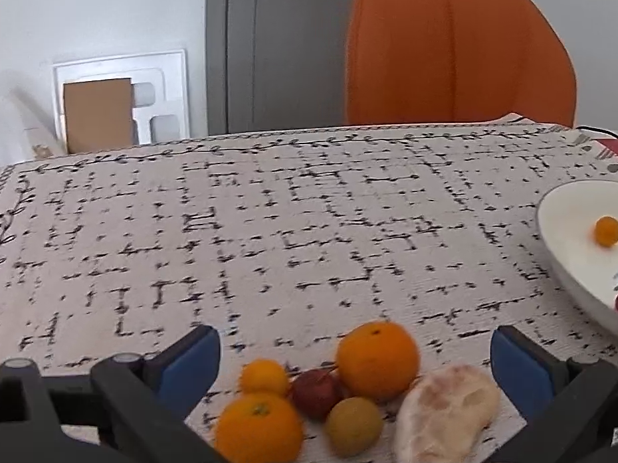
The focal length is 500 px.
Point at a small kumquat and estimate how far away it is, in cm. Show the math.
Pixel: (264, 377)
Opposite edges: (239, 374), (290, 380)
Size in pixels = sqrt((290 - 239)**2 + (380 - 374)**2) = 51 px
Physical size ~ 2.4 cm
Depth = focal length * physical size / size in pixels = 500 * 2.4 / 51 = 23.5 cm
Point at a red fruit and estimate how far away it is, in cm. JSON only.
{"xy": [318, 392], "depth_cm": 22.0}
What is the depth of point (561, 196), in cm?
37.1
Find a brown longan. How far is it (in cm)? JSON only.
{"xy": [353, 425], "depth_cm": 20.7}
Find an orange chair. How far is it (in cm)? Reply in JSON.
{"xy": [456, 52], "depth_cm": 84.1}
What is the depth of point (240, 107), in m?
1.69
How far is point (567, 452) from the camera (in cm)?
6.5
